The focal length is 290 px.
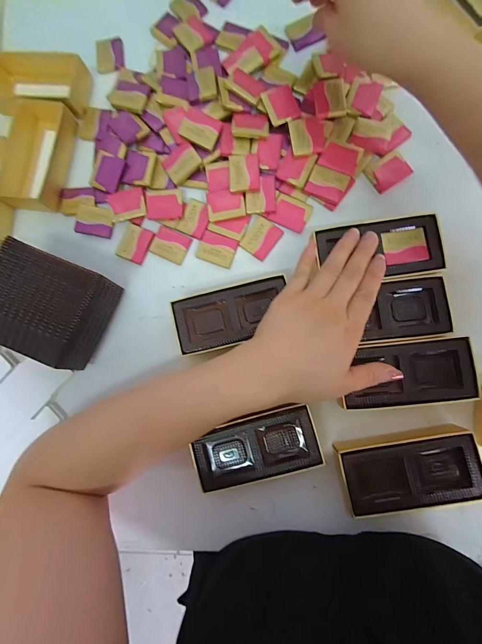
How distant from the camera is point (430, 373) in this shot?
26.1 centimetres

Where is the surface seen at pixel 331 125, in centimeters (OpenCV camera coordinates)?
(9.6, -20.9, 30.9)

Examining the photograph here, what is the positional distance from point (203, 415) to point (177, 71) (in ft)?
1.229

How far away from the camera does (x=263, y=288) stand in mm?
278

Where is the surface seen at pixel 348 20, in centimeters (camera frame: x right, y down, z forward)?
(8.4, -23.5, 22.7)

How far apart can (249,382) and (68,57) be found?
407 mm

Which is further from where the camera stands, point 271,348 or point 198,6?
point 198,6

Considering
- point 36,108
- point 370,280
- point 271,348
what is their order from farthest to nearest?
point 36,108
point 370,280
point 271,348

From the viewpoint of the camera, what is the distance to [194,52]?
33.2cm

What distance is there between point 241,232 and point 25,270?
0.692 ft

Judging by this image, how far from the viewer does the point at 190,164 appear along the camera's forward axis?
1.028ft

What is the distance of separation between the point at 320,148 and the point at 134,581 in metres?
1.284

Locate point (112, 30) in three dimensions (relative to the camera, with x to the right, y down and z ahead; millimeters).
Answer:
(-235, -534, 533)

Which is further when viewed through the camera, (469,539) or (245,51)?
(245,51)

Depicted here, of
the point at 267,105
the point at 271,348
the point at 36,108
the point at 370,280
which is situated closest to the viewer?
the point at 271,348

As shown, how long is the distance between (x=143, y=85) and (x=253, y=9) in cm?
15.9

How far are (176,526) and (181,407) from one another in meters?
0.136

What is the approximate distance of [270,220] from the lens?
311 millimetres

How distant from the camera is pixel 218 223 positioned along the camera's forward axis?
1.029 feet

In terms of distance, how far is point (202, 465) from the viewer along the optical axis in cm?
26.5

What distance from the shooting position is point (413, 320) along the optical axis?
268mm

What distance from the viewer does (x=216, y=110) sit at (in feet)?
1.024

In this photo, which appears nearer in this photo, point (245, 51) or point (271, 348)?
point (271, 348)
